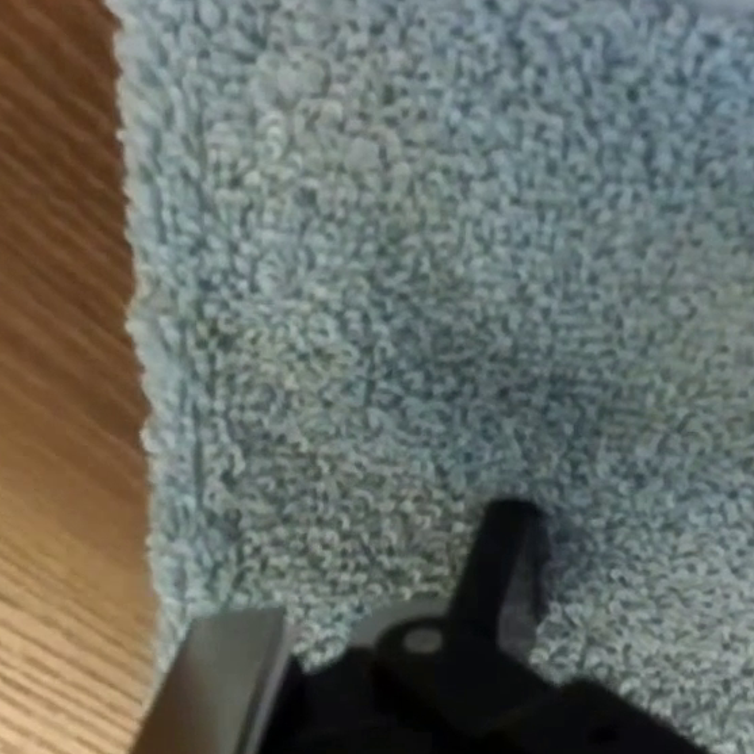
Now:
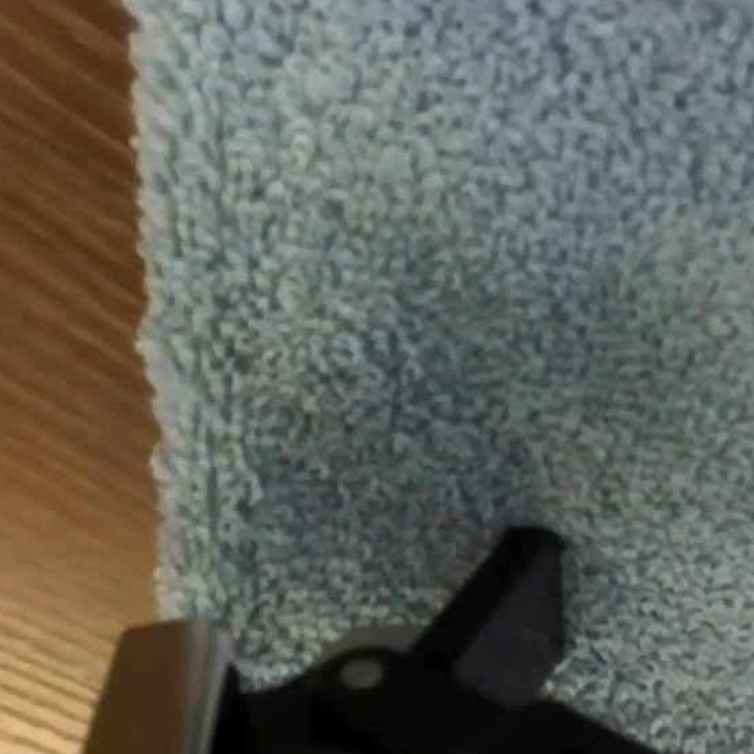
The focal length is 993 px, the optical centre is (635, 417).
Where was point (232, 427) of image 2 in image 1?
moved
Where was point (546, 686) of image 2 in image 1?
on the gripper
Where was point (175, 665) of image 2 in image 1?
on the gripper
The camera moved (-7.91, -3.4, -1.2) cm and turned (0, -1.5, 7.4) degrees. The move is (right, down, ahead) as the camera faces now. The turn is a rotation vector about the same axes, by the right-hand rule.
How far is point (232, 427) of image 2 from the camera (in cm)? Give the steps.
Match in image 1: it moved, so can't triangulate
Estimated depth ≈ 14.1 cm
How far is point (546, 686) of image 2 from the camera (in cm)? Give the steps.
Match in image 1: it moves with the camera, so can't triangulate
Estimated depth ≈ 9.6 cm
